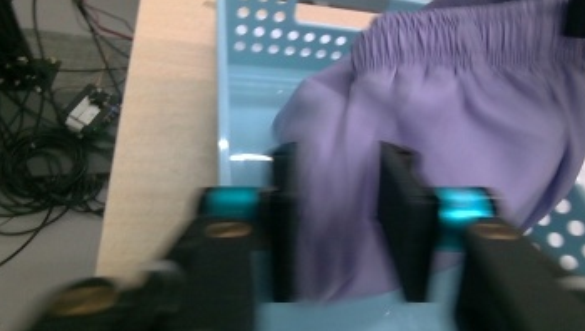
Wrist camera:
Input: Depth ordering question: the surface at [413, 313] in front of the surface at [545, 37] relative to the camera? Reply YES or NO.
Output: NO
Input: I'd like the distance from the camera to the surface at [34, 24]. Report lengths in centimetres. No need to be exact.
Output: ~134 centimetres
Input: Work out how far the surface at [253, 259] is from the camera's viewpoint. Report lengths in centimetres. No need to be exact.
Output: ~6 centimetres
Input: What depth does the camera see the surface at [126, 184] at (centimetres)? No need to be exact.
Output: ~27 centimetres
